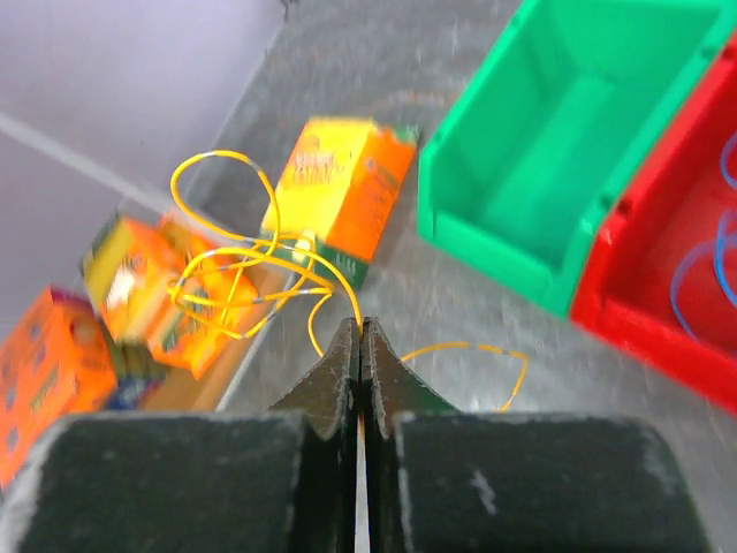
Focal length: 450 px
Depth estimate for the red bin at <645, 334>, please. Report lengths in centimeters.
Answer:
22.9 cm
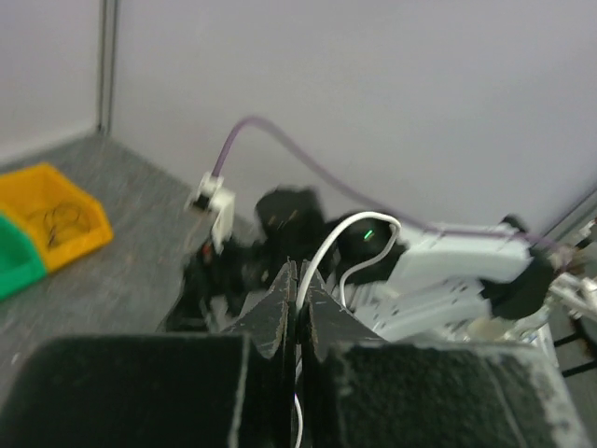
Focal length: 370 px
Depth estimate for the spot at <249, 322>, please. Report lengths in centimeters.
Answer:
8.8 cm
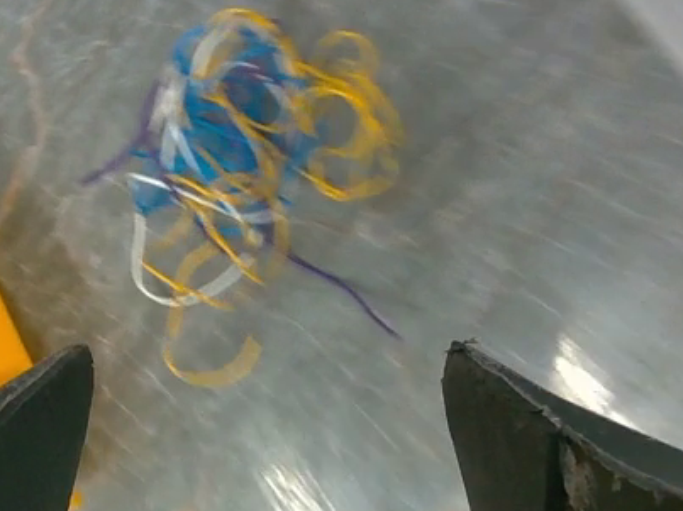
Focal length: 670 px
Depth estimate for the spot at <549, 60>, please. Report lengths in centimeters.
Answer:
25.8 cm
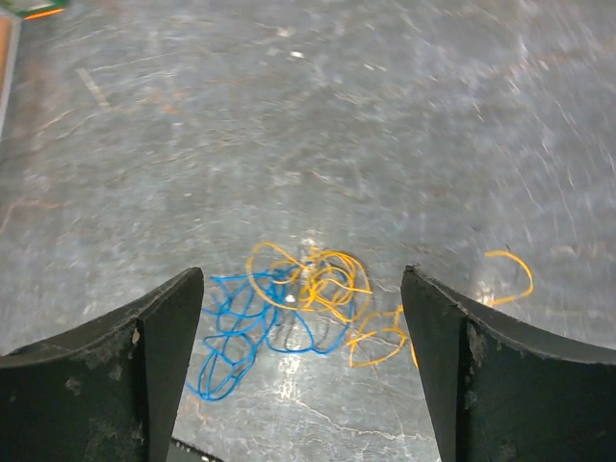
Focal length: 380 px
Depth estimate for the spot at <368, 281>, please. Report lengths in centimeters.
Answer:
28.4 cm
